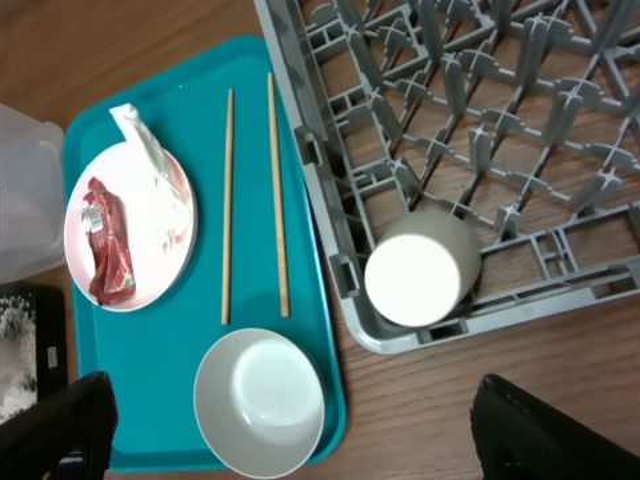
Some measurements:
(1) Depth estimate for the spot at column 104, row 434, please.
Options: 30.6 centimeters | 16.4 centimeters | 8.8 centimeters | 4.7 centimeters
Solution: 8.8 centimeters
(2) Find the depth of the spot at column 299, row 32.
Options: 39.8 centimeters | 25.6 centimeters
Solution: 39.8 centimeters
(3) How much farther off is the spot at column 39, row 282 than the spot at column 224, row 170?
Options: 4.9 centimeters | 7.9 centimeters
Solution: 7.9 centimeters
